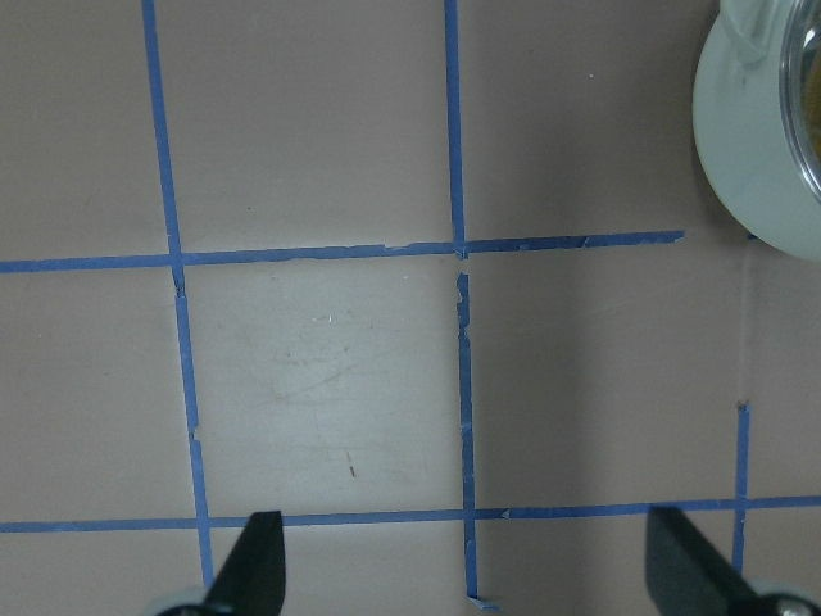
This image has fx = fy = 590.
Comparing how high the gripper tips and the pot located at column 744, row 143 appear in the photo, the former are lower.
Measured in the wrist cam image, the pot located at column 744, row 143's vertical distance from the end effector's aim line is 14.4 cm up.
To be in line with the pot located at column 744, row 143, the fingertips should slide 20.9 cm right.
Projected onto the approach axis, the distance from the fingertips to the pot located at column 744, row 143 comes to 25.2 cm.
